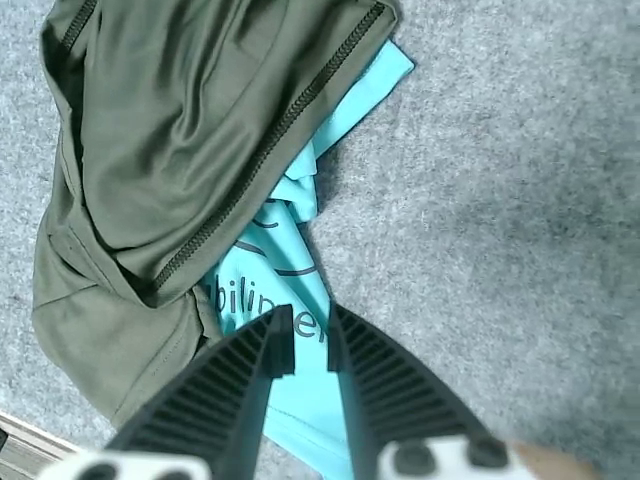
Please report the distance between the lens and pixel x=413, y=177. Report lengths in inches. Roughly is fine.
9 inches.
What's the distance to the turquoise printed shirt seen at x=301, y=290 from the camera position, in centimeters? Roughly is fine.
It's 24 centimeters away.
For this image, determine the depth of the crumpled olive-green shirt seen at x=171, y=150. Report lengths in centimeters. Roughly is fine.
Estimated at 22 centimeters.
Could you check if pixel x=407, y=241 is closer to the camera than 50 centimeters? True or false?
True.
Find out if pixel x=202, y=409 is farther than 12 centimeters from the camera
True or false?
False.
